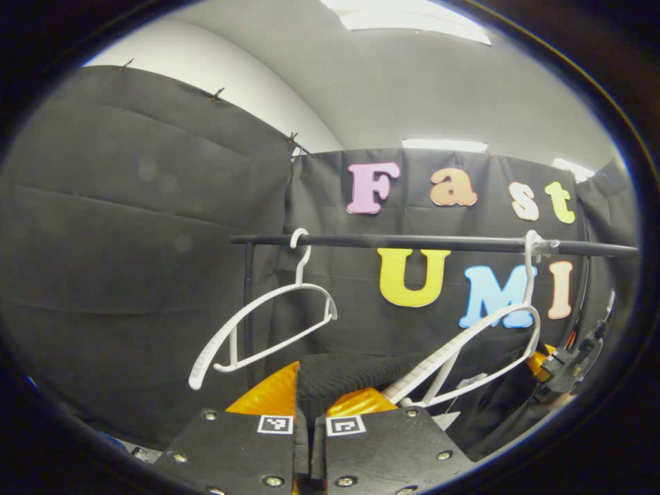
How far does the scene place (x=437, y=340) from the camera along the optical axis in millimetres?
767

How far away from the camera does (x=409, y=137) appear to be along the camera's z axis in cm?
233.7

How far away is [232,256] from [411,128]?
8.307ft

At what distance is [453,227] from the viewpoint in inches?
35.01

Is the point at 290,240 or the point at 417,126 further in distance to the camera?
the point at 417,126

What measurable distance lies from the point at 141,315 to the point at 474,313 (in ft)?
4.157

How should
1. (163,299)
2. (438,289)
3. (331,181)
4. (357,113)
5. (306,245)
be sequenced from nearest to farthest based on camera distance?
1. (306,245)
2. (163,299)
3. (438,289)
4. (331,181)
5. (357,113)

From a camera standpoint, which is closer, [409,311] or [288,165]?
[409,311]

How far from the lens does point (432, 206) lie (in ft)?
3.083

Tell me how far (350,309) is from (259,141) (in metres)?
1.059

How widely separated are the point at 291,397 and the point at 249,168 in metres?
1.068

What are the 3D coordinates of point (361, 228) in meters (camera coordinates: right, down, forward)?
(0.151, -0.103, 1.042)

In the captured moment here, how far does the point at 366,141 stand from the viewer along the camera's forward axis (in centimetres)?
254.5

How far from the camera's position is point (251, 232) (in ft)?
3.116

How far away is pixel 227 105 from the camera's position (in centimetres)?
80.0

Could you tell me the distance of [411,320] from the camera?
841mm

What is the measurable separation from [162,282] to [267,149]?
90.4cm

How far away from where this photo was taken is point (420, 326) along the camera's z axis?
2.680ft

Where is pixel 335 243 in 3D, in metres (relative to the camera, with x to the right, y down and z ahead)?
(0.007, -0.006, 0.295)

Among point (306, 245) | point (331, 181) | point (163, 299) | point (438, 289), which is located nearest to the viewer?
point (306, 245)

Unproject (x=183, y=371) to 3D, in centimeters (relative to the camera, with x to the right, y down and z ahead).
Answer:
(-58.1, 57.7, 60.4)

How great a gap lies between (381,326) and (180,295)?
0.825m

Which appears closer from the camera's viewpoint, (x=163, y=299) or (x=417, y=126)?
(x=163, y=299)
